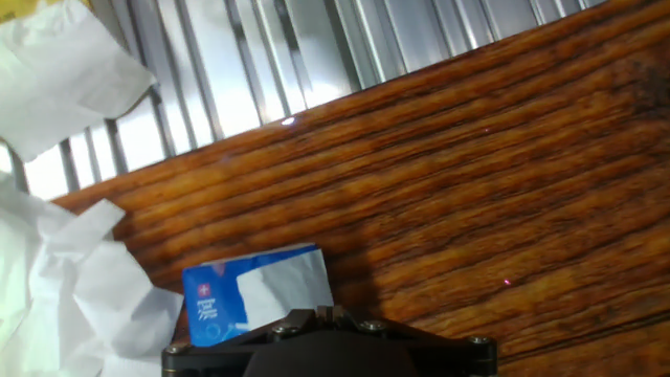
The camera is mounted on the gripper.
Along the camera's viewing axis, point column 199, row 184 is 14.8 inches out.
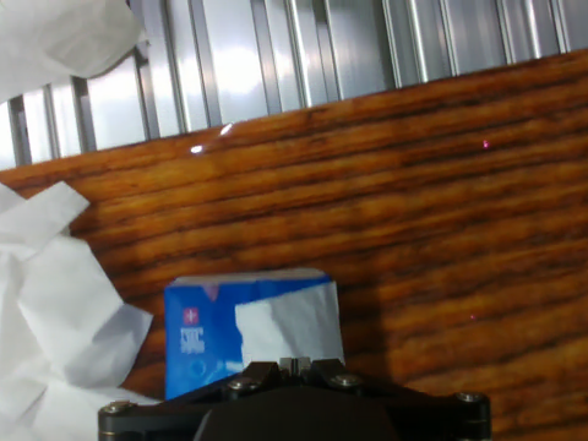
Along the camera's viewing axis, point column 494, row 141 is 14.4 inches out.
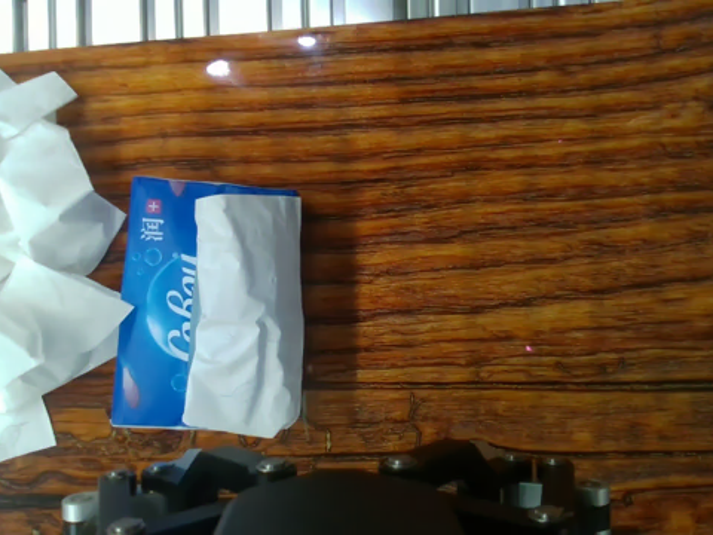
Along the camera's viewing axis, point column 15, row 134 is 15.6 inches out.
